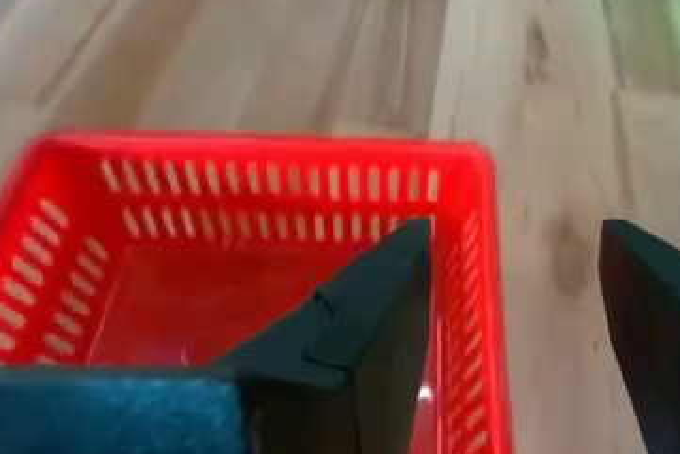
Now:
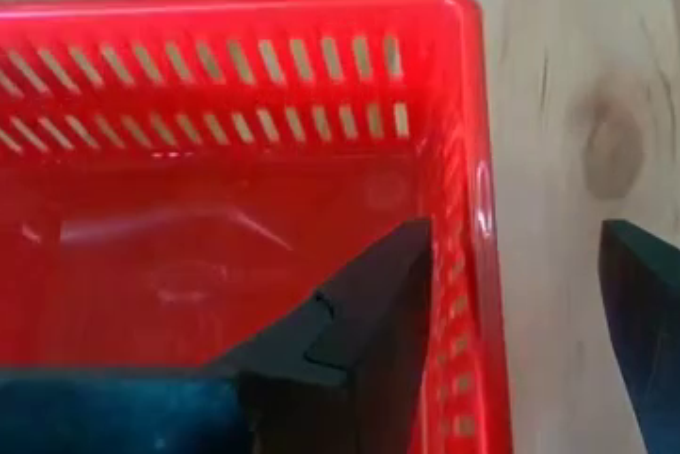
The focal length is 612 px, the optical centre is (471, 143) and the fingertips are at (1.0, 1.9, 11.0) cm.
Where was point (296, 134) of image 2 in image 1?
[355, 234]
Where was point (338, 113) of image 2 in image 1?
[388, 221]
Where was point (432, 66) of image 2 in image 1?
[455, 193]
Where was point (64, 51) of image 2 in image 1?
[206, 166]
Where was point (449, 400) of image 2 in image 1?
[463, 435]
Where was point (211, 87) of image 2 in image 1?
[299, 197]
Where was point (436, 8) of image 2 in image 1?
[459, 154]
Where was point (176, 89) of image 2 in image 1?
[273, 197]
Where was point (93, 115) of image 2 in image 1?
[217, 211]
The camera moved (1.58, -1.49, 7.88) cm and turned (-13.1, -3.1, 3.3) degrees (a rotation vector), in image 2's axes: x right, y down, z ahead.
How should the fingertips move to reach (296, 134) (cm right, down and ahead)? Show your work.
Match in image 1: (355, 234)
Lens distortion: small
Corrected for the turn = (355, 234) rotated by (13.1, 3.1, -3.3) degrees = (391, 99)
Shift in x = 391 - 296 = 95 px
Pixels from centre = 391 - 471 = -80 px
Depth = (focal length · move right - pixels from centre · move ahead) / shift = (612 · 1.58 - (-80) · 7.88) / 95 = (966.96 - (-630.4)) / 95 = 1597.36 / 95 = 16.8 cm
Right of the camera = (x - centre x) · depth / focal length = (296 - 471) · 16.8 / 612 = -4.8 cm
Down from the camera = (y - centre y) · depth / focal length = (134 - 143) · 16.8 / 612 = -0.2 cm
Offset = (right, down, depth) - fingertips = (-4.8, -0.2, 16.8) - (1.0, 1.9, 11.0) = (-5.8, -2.1, 5.8) cm
Between the fingers? no
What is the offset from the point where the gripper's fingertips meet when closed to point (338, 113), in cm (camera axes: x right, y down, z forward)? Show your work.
Match in image 1: (388, 221)
Lens distortion: small
Corrected for the turn = (388, 221) rotated by (13.1, 3.1, -3.3) degrees = (422, 84)
Shift in x = 422 - 338 = 84 px
Pixels from centre = 422 - 471 = -49 px
Depth = (focal length · move right - pixels from centre · move ahead) / shift = (612 · 1.58 - (-49) · 7.88) / 84 = (966.96 - (-386.12)) / 84 = 1353.08 / 84 = 16.1 cm
Right of the camera = (x - centre x) · depth / focal length = (338 - 471) · 16.1 / 612 = -3.5 cm
Down from the camera = (y - centre y) · depth / focal length = (113 - 143) · 16.1 / 612 = -0.8 cm
Offset = (right, down, depth) - fingertips = (-3.5, -0.8, 16.1) - (1.0, 1.9, 11.0) = (-4.5, -2.7, 5.1) cm
Between the fingers? no
